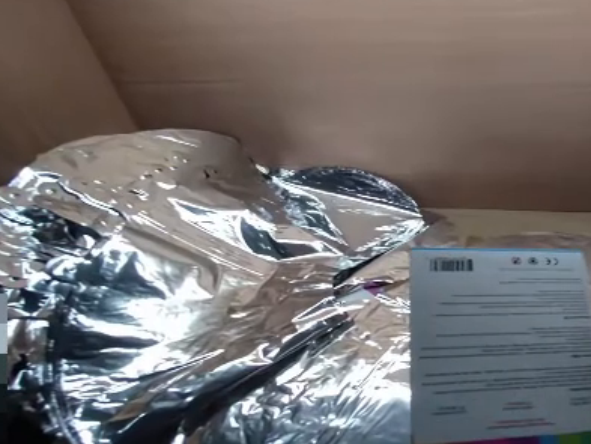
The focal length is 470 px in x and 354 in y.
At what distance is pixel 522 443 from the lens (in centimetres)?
26.5

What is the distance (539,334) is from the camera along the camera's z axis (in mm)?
292

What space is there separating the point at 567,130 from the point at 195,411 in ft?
2.163

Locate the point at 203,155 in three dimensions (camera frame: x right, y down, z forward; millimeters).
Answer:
(-119, -129, 795)

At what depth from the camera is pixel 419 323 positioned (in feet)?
1.009

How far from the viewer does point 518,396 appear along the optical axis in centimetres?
27.5

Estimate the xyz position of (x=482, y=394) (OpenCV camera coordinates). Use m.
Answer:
(0.116, 0.149, 0.282)

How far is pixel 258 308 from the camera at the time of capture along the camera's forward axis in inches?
24.50

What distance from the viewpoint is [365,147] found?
787 millimetres

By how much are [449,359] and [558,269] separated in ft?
0.399

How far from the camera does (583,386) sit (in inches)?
10.72

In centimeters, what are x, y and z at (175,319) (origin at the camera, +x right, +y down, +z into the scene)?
(-11.9, 14.5, 60.6)

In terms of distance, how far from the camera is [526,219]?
0.696m

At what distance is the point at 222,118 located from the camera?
0.839 metres
